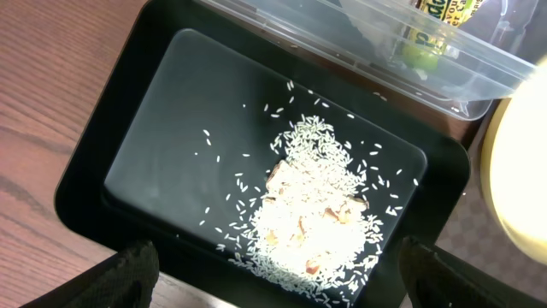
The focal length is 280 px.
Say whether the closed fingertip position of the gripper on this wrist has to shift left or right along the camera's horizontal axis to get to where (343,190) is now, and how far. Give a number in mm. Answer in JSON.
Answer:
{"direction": "right", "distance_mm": 60}

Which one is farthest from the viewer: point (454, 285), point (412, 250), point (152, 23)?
point (152, 23)

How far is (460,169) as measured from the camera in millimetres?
215

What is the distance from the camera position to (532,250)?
25.2 centimetres

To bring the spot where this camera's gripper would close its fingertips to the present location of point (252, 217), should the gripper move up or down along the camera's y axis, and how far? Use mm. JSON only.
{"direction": "down", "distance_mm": 21}

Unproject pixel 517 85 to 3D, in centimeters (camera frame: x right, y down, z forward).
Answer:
(14.1, -4.0, 16.0)

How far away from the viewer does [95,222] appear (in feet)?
0.714

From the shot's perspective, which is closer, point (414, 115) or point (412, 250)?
point (412, 250)

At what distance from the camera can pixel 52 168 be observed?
0.234m

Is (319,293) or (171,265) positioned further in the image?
(319,293)

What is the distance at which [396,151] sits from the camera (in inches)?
9.59

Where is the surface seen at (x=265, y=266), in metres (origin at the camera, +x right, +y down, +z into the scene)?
(-0.009, 0.099, 0.245)

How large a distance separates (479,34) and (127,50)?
0.288 m

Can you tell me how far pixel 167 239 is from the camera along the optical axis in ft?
0.781

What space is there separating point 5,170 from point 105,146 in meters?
0.096

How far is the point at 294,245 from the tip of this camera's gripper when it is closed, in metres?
0.155

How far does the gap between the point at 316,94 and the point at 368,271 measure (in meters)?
0.165

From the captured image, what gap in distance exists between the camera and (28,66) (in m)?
0.228

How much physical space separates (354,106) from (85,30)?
9.13 inches

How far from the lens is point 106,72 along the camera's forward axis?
0.758 feet

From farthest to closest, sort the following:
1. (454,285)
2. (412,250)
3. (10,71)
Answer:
(10,71) → (412,250) → (454,285)

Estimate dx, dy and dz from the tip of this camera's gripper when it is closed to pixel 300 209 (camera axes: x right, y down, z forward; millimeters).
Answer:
(22, 13, 144)

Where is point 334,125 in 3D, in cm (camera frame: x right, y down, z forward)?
(5.1, -2.5, 23.9)

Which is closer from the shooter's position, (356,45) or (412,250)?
(412,250)

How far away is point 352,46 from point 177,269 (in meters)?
0.223

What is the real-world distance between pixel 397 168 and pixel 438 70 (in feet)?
0.285

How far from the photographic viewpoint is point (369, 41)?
0.693ft
